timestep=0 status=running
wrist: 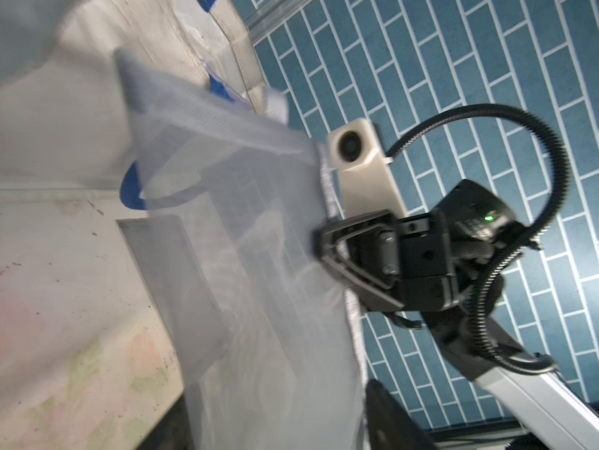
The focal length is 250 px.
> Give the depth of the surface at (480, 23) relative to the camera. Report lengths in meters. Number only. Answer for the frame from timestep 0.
0.500
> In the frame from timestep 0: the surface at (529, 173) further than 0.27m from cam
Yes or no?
yes
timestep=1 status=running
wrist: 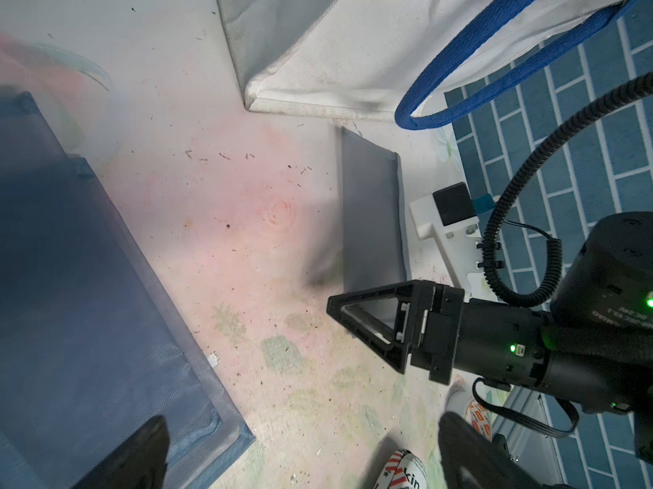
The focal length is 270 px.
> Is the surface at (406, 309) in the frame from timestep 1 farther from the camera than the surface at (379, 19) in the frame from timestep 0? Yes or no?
no
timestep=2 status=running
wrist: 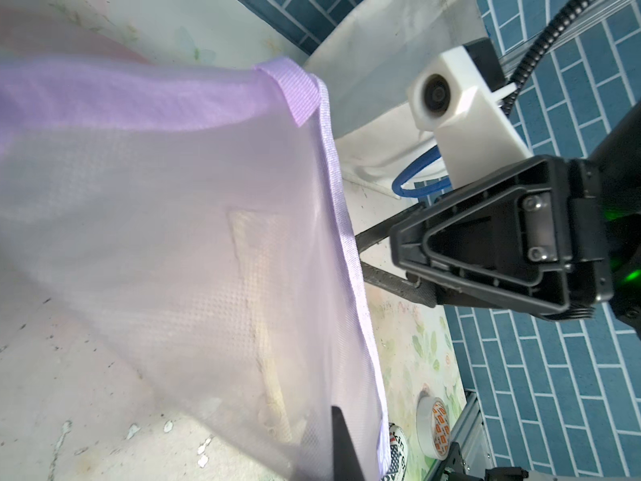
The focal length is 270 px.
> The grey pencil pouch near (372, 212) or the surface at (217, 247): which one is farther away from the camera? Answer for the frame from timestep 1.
grey pencil pouch near (372, 212)
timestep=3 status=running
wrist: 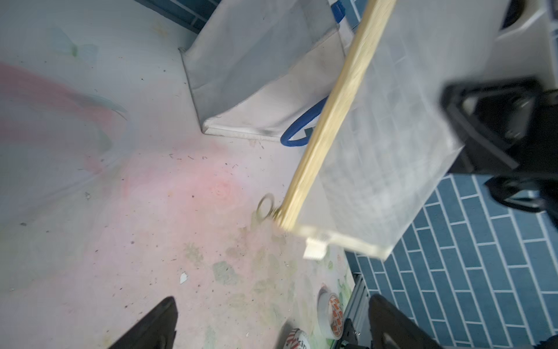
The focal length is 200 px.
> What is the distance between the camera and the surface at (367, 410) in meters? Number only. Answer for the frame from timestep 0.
0.082
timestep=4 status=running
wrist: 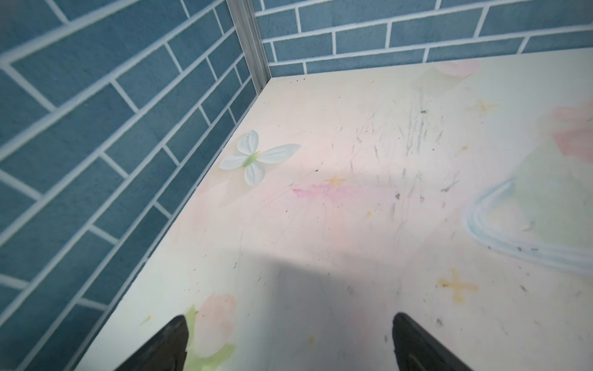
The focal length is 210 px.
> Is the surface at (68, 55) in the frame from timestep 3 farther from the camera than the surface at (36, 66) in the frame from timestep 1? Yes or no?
yes
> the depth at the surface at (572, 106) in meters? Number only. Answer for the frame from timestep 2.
0.579
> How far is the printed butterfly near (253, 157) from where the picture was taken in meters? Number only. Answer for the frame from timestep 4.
0.290
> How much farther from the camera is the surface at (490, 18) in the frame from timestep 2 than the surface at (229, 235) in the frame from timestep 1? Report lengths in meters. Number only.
0.322
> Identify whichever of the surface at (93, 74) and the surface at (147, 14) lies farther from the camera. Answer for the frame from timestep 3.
surface at (147, 14)
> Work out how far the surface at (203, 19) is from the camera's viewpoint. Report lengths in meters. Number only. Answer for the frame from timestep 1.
0.253
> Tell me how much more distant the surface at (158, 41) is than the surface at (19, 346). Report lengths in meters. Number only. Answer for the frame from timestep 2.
0.122
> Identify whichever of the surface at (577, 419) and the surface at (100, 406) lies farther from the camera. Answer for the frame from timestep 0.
surface at (577, 419)
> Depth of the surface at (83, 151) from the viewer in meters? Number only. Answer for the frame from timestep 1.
0.177
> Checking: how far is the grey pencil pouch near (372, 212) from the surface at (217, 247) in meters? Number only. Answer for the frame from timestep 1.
0.208
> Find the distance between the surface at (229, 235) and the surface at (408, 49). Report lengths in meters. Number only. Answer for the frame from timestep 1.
0.208
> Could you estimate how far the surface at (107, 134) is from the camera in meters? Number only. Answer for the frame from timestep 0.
0.194
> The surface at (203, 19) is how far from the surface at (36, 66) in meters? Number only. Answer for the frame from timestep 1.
0.139
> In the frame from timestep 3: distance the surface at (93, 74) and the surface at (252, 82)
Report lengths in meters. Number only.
0.193
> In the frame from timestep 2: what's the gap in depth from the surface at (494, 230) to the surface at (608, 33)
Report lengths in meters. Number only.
0.422
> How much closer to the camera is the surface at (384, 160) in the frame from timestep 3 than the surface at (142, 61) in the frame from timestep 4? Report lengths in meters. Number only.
0.126
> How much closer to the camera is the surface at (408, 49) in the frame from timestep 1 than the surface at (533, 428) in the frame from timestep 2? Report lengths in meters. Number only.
0.383
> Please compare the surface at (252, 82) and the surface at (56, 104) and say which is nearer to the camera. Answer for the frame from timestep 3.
surface at (56, 104)
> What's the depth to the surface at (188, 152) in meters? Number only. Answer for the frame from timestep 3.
0.305
